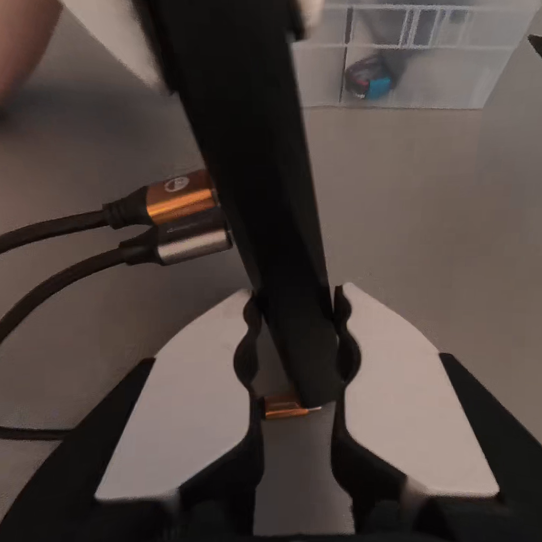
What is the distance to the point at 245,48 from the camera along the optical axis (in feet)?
0.238

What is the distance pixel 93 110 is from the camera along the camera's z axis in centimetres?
35.2

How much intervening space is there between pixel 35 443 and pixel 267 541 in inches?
6.60

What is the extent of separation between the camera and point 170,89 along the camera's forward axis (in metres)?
0.086

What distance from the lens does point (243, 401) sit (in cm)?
7.9

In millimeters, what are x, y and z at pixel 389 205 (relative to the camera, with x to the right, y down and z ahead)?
(87, -44, 263)

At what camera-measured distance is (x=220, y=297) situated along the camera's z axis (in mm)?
218

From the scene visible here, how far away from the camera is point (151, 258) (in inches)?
4.68

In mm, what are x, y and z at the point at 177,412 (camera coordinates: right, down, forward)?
(-20, 32, 77)

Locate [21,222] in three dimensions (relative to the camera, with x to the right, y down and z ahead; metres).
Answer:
(-0.166, -0.029, 0.265)

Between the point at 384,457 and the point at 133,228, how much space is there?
230 mm

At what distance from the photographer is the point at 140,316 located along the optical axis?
21.1 cm

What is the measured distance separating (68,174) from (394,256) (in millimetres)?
247

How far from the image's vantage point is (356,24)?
0.291m

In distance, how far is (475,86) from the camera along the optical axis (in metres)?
0.322
